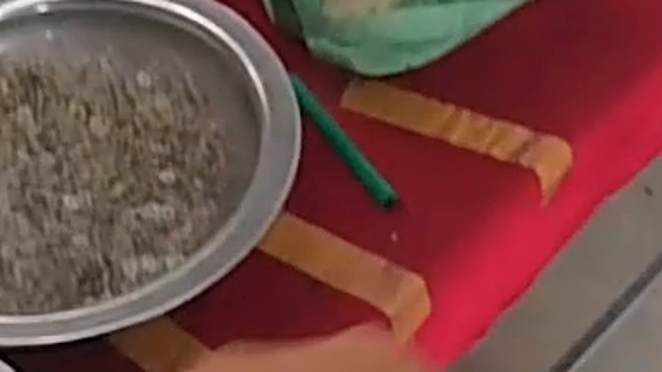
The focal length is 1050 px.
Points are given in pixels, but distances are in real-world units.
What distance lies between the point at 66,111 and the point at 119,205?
0.270 ft

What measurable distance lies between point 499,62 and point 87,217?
1.182ft

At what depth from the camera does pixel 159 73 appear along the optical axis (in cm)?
73.5

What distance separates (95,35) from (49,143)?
0.415 ft

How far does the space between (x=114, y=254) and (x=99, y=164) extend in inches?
2.63

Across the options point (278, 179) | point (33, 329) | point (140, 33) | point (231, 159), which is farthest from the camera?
point (140, 33)

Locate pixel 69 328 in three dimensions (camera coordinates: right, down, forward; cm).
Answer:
(-14.3, 7.8, 56.7)

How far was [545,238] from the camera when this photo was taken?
80.0 cm

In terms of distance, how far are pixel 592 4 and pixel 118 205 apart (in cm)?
42.4

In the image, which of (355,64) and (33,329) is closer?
(33,329)

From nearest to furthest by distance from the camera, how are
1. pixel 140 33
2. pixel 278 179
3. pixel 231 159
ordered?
1. pixel 278 179
2. pixel 231 159
3. pixel 140 33

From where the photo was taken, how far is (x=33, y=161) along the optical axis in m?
0.649

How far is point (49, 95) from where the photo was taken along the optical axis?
2.263 ft

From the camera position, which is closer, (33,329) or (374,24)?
(33,329)

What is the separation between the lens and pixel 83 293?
61.2 cm

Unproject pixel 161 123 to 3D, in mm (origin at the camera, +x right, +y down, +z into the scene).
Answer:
(-115, -43, 701)

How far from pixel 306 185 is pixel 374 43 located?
0.107 metres

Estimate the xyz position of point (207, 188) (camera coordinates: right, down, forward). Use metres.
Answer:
(-0.080, 0.002, 0.676)

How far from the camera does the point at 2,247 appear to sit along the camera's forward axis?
0.612 metres

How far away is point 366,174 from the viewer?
0.709 m

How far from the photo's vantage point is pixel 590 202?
84.7 centimetres

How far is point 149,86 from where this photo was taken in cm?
72.3

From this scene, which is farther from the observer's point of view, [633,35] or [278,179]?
[633,35]
